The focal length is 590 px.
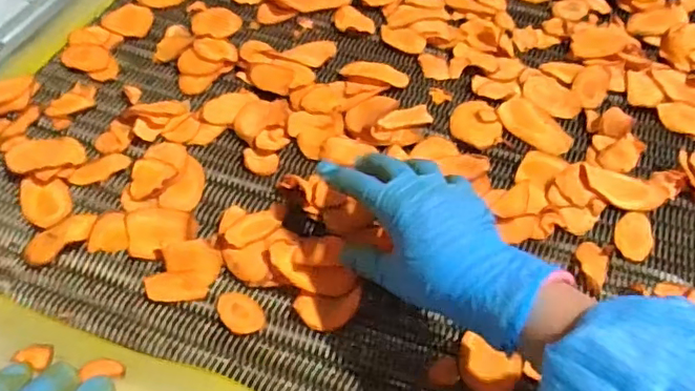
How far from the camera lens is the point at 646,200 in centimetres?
51.9

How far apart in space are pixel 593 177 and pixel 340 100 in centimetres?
23.8

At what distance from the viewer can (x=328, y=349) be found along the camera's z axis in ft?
1.402

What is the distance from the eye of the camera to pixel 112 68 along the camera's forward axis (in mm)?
578

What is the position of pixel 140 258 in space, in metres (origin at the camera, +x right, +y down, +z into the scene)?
(-0.163, 0.049, 0.465)

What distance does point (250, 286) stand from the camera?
1.472ft

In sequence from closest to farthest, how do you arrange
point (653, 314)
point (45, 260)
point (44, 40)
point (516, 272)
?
point (653, 314), point (516, 272), point (45, 260), point (44, 40)

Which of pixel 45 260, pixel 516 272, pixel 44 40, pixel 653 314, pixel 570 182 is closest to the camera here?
pixel 653 314

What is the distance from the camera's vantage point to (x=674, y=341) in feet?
0.908

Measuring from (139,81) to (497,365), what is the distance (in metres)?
0.417

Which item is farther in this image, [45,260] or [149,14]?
[149,14]

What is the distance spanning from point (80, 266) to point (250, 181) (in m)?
0.150

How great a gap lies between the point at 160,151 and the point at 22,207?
4.64 inches

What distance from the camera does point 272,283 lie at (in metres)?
0.449

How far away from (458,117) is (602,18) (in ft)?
0.817

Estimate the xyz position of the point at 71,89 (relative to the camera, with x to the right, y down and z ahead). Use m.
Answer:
(-0.259, -0.099, 0.556)

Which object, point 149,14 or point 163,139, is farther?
point 149,14

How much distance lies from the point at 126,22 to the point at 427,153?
1.144 feet

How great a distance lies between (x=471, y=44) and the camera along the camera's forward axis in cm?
63.3

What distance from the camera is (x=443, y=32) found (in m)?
0.641

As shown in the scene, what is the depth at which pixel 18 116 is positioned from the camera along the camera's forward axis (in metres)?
0.532

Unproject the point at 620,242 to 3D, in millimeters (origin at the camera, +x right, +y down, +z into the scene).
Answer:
(228, 39, 494)
